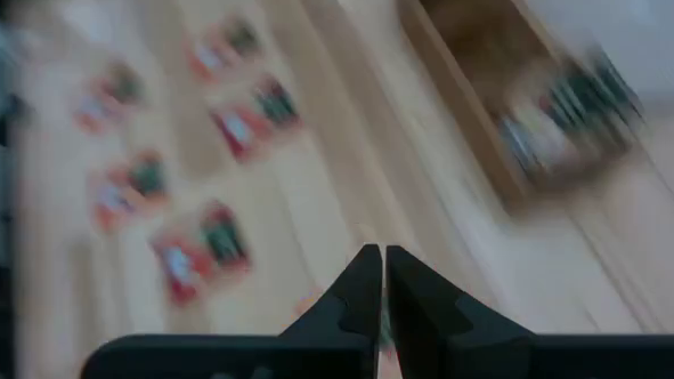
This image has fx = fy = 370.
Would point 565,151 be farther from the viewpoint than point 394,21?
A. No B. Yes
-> A
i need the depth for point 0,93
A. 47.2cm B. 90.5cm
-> A
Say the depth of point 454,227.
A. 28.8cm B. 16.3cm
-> A
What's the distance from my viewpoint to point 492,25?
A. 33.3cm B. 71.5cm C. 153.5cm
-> A
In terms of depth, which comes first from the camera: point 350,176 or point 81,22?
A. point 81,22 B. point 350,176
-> B
